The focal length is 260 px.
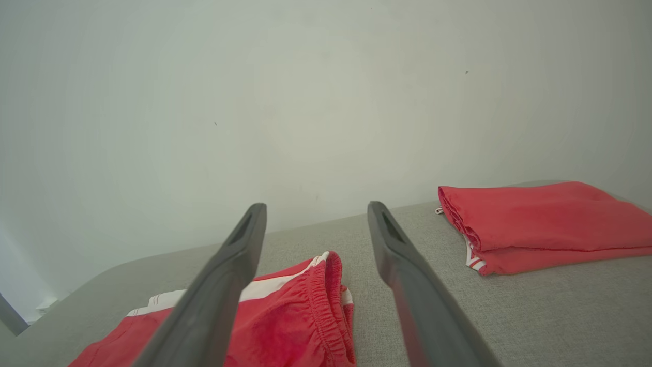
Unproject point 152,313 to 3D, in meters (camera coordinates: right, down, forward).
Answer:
(-0.226, 0.169, 0.308)

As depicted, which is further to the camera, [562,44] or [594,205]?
[562,44]

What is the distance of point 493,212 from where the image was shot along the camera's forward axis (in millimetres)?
314

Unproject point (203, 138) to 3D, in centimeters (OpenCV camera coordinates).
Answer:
(-31.1, -11.3, 64.7)

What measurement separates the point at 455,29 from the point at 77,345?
2.784 ft

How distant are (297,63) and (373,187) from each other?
335mm

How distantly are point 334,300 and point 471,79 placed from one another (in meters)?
0.55

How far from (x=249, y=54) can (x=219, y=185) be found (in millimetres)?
330

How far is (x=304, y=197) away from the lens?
663 millimetres

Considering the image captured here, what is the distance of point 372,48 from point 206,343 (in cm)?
60.4

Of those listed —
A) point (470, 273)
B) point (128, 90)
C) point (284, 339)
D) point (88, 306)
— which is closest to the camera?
point (284, 339)

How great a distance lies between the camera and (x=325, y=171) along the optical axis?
0.64m

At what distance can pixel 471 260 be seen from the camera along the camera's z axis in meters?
0.28

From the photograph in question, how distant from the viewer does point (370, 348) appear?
0.715 feet

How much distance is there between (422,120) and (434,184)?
0.512 ft

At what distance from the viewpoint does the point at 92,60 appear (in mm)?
622

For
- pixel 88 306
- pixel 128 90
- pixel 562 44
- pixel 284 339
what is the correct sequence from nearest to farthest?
pixel 284 339
pixel 88 306
pixel 562 44
pixel 128 90

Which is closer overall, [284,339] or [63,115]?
[284,339]

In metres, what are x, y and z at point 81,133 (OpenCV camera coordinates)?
(-0.679, -0.140, 0.683)

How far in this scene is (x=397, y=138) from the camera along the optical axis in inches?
23.42

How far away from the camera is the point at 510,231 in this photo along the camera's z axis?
273 millimetres

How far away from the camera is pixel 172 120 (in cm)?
64.4

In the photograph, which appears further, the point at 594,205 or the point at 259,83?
the point at 259,83
